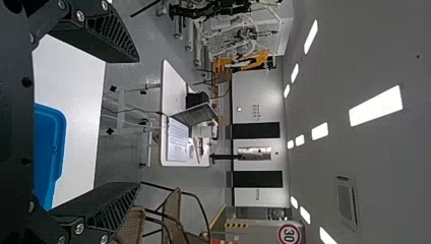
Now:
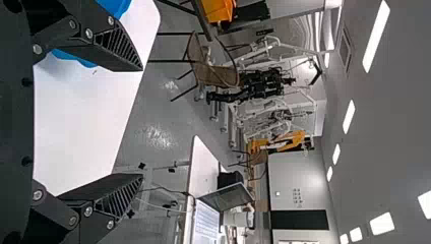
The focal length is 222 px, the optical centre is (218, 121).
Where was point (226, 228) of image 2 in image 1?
[194, 139]
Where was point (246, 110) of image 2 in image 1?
[211, 26]
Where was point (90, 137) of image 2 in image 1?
[80, 71]
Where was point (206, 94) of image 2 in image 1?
[169, 7]
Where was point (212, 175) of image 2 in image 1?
[181, 95]
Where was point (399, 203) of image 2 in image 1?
[336, 115]
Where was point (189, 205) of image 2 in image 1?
[163, 122]
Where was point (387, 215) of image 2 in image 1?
[325, 124]
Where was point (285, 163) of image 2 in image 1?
[247, 81]
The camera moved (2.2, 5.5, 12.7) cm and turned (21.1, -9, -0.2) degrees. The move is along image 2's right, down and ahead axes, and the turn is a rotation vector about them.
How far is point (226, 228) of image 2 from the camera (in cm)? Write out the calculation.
Match in image 1: (194, 139)
Lens distortion: small
Corrected for the turn = (194, 139) rotated by (-21.1, 9, 0.2) degrees = (228, 228)
Disparity in x = 228 - 226 = 2 px, too small to triangulate
Depth ≈ 142.1 cm
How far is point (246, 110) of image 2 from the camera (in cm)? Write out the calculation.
Match in image 1: (211, 26)
Lens distortion: small
Corrected for the turn = (211, 26) rotated by (-21.1, 9, 0.2) degrees = (246, 113)
Disparity in y = 113 - 110 = 3 px, too small to triangulate
Depth ≈ 530.2 cm
